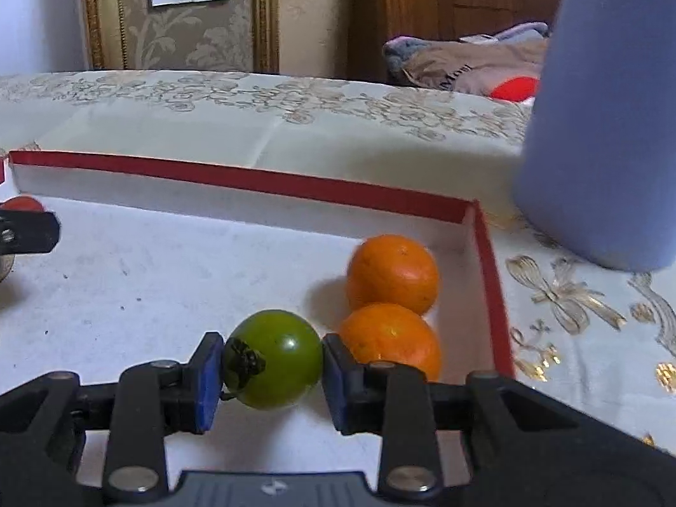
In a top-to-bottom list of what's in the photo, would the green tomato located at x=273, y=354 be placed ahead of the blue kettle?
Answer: no
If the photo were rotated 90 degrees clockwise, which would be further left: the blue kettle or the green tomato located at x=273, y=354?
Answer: the green tomato
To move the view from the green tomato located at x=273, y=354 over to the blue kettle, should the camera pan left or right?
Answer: right
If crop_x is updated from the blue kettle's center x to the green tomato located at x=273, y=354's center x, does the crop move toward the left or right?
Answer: left
